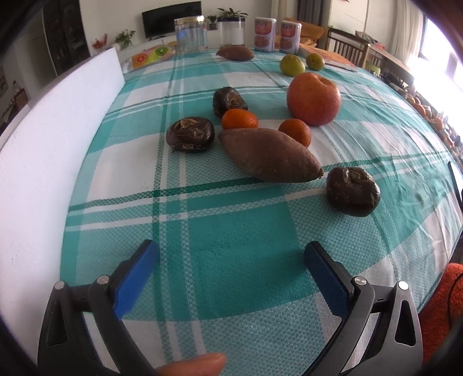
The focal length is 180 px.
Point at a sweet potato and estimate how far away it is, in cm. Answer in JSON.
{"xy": [269, 155], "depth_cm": 11.7}
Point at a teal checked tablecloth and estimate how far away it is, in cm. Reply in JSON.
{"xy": [231, 231], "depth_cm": 11.7}
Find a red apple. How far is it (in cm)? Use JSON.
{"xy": [313, 98], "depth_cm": 15.3}
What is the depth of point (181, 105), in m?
0.21
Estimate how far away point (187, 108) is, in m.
0.20
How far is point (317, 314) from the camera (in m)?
0.08
